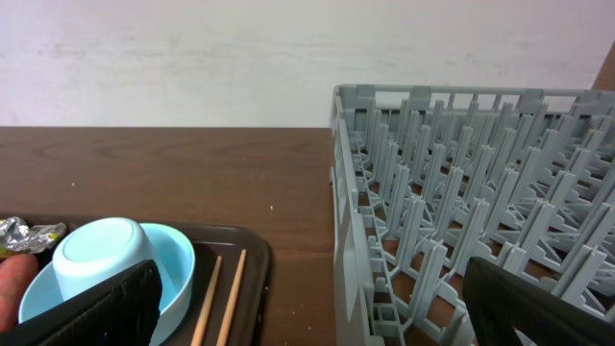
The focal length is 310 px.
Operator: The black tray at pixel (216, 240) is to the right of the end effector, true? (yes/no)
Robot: No.
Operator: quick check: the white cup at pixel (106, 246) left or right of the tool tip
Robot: left
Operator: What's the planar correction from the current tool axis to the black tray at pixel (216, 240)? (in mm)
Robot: 97 to the left and 139 down
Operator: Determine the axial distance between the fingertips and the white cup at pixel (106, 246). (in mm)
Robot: 100
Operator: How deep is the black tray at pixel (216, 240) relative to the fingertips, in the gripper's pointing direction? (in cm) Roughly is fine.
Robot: 21
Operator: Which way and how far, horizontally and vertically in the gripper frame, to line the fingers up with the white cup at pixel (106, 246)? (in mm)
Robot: 138 to the left and 65 down
